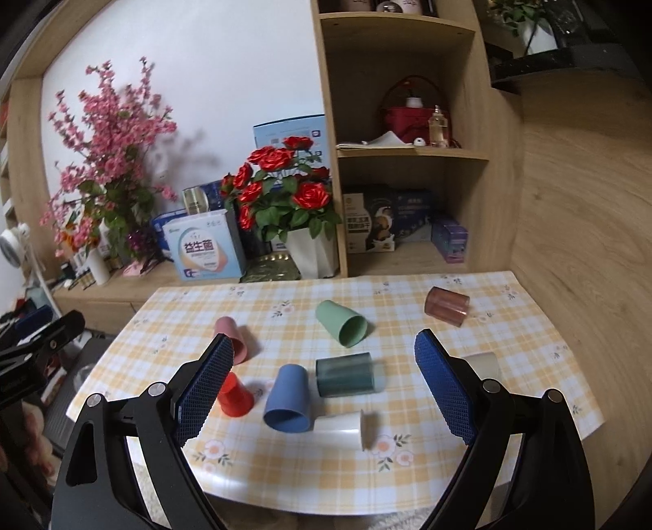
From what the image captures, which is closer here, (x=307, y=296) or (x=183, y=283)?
(x=307, y=296)

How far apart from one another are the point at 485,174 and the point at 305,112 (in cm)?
66.3

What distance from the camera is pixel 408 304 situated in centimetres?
59.1

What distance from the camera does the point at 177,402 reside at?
0.07 m

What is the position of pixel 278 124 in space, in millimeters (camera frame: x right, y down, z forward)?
(-151, -514, 771)

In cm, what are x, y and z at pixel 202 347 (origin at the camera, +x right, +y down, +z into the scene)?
(-28.0, 17.9, 52.7)

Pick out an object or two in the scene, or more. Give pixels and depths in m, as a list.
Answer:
- red cup (235, 396): 0.356 m

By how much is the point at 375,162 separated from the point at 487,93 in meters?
0.51

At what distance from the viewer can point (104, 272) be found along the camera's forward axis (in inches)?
39.46

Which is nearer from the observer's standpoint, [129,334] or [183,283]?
[129,334]

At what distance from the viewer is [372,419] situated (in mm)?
346

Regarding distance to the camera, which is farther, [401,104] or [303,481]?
[401,104]

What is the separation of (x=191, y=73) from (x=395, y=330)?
1228 millimetres

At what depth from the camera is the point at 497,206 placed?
0.56 metres

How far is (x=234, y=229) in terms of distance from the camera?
0.82m

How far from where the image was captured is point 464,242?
2.398 ft

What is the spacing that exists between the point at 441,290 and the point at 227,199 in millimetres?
615

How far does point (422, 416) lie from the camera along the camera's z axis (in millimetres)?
334
